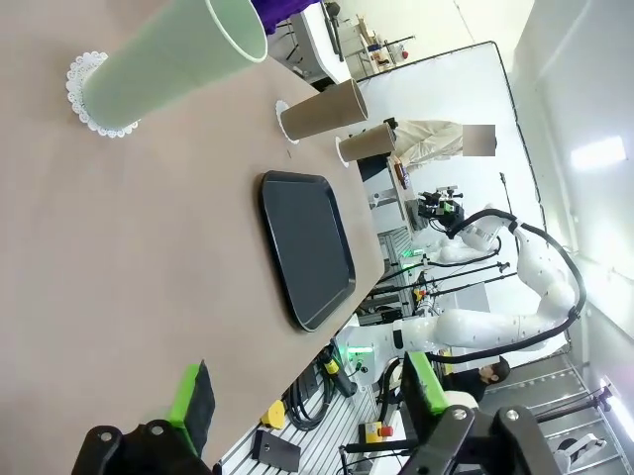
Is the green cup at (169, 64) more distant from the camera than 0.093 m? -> Yep.
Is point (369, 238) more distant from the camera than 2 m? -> Nope.
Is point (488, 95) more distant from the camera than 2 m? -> Yep.
